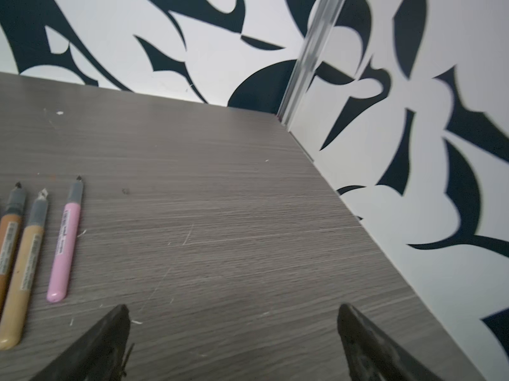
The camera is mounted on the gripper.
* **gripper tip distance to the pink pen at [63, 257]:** 144 mm
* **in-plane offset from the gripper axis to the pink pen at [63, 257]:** 127 mm left, then 25 mm down
